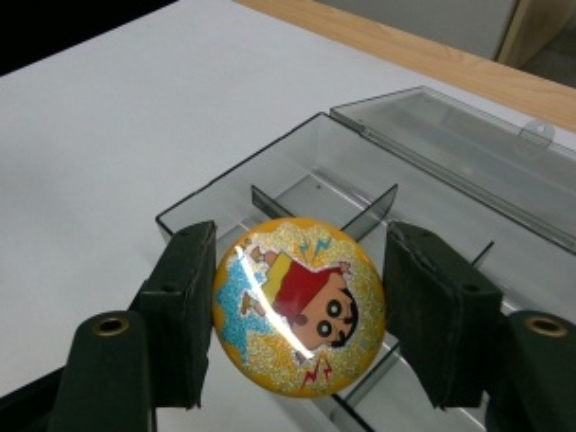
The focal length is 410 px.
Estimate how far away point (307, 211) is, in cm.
25.9
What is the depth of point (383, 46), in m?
0.43
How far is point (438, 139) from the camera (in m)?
0.29
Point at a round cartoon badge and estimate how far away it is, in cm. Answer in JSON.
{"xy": [296, 292], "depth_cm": 8.8}
